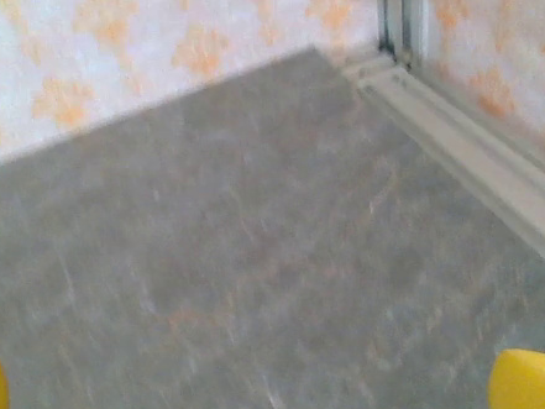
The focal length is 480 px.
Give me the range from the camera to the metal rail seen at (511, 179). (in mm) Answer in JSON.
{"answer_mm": 360}

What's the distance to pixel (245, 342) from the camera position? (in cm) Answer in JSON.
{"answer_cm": 27.4}

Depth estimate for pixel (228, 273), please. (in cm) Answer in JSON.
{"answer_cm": 31.1}

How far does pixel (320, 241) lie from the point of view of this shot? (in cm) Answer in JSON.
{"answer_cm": 31.8}

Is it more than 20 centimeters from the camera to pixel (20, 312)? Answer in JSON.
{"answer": true}

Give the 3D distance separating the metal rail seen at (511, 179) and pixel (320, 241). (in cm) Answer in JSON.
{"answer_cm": 15.4}

